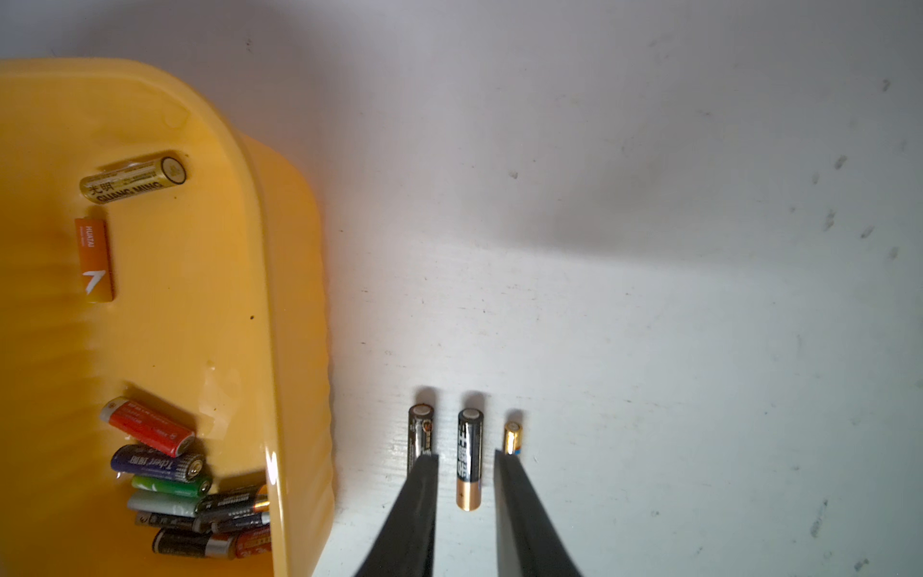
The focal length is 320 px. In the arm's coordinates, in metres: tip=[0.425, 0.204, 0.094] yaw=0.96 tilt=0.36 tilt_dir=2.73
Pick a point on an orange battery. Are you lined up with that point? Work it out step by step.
Orange battery: at (91, 227)
Going straight down, the gripper lands at: (473, 371)
Error right in the picture ≈ -0.204 m
Error up in the picture ≈ 0.071 m
Picture right, in the arm's axes = (cos(yaw), sin(yaw)) = (cos(0.96), sin(0.96)) = (0.574, 0.819)
Picture up, in the arm's axes = (-sin(yaw), cos(yaw)) = (-0.819, 0.574)
Move = error right × picture right + error up × picture up = -0.204 × (0.574, 0.819) + 0.071 × (-0.819, 0.574) = (-0.175, -0.126) m
Goal = tip + move = (0.425, 0.204) + (-0.175, -0.126) = (0.250, 0.078) m
Distance to move = √((-0.175)² + (-0.126)²) = 0.216 m
Lined up (within 0.02 m)? 0.216 ≥ 0.02, so no
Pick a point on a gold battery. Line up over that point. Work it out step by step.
Gold battery: at (161, 173)
Going straight down, the gripper lands at: (473, 371)
Error right in the picture ≈ -0.156 m
Error up in the picture ≈ 0.095 m
Picture right, in the arm's axes = (cos(yaw), sin(yaw)) = (cos(0.96), sin(0.96)) = (0.574, 0.819)
Picture up, in the arm's axes = (-sin(yaw), cos(yaw)) = (-0.819, 0.574)
Move = error right × picture right + error up × picture up = -0.156 × (0.574, 0.819) + 0.095 × (-0.819, 0.574) = (-0.167, -0.073) m
Goal = tip + move = (0.425, 0.204) + (-0.167, -0.073) = (0.258, 0.131) m
Distance to move = √((-0.167)² + (-0.073)²) = 0.182 m
Lined up before moving (within 0.02 m)? 0.182 ≥ 0.02, so no
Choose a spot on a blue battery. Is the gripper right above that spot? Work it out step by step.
Blue battery: at (136, 459)
Going straight down, the gripper lands at: (473, 371)
Error right in the picture ≈ -0.190 m
Error up in the picture ≈ -0.050 m
Picture right, in the arm's axes = (cos(yaw), sin(yaw)) = (cos(0.96), sin(0.96)) = (0.574, 0.819)
Picture up, in the arm's axes = (-sin(yaw), cos(yaw)) = (-0.819, 0.574)
Move = error right × picture right + error up × picture up = -0.190 × (0.574, 0.819) + (-0.050) × (-0.819, 0.574) = (-0.068, -0.184) m
Goal = tip + move = (0.425, 0.204) + (-0.068, -0.184) = (0.357, 0.020) m
Distance to move = √((-0.068)² + (-0.184)²) = 0.196 m
Lined up (within 0.02 m)? 0.196 ≥ 0.02, so no
